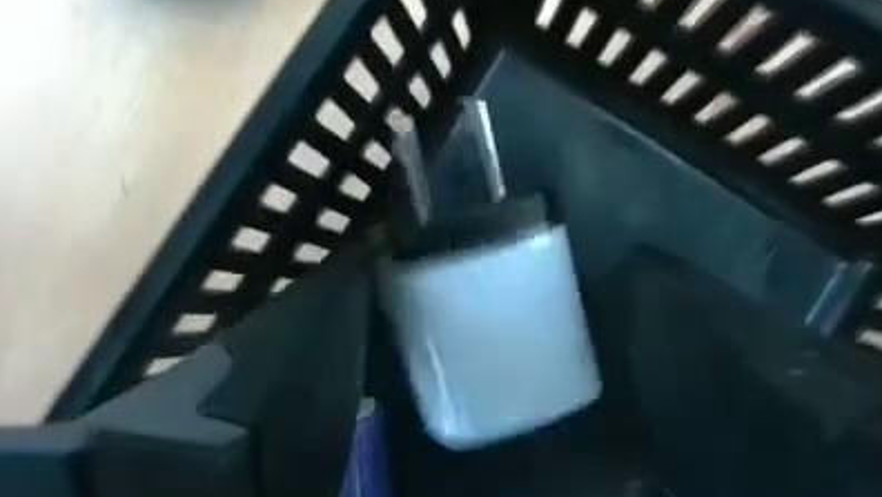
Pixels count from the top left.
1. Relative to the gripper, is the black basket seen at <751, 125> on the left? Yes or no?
No
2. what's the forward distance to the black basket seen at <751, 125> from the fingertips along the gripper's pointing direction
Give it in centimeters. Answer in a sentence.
For the fingertips to be even with the black basket seen at <751, 125>, the arm must advance 2.7 centimeters.
